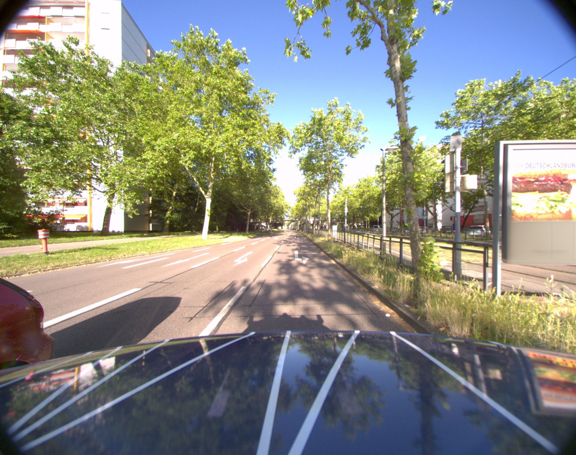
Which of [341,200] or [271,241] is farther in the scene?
[341,200]

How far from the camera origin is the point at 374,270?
6.23 metres

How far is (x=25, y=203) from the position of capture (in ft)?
46.8

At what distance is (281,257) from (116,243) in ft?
45.1

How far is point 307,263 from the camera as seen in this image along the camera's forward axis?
9.34m

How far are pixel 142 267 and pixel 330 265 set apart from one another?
8623 millimetres

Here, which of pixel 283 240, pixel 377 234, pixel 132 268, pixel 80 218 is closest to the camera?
pixel 132 268

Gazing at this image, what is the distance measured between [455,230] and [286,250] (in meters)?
10.8

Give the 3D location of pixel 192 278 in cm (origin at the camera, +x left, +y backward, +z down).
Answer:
(351, -734, 175)

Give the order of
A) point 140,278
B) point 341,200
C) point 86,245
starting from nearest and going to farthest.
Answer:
point 140,278, point 86,245, point 341,200

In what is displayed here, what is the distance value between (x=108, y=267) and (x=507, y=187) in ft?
45.4

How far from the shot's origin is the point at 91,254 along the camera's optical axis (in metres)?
11.2

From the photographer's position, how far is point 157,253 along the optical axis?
13.8 metres

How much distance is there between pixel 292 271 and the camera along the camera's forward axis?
25.4ft

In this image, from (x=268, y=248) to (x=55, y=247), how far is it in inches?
547

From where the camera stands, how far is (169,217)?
31831 mm

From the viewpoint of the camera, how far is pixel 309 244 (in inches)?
730

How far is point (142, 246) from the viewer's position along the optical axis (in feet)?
48.5

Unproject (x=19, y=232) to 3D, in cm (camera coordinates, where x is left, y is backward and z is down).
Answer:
(1853, -1393, 17)

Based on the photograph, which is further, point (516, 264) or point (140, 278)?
point (140, 278)

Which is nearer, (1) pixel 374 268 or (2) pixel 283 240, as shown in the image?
(1) pixel 374 268

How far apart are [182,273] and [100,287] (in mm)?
2422

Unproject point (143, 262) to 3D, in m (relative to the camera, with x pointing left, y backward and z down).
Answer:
(7.91, -10.97, 1.75)
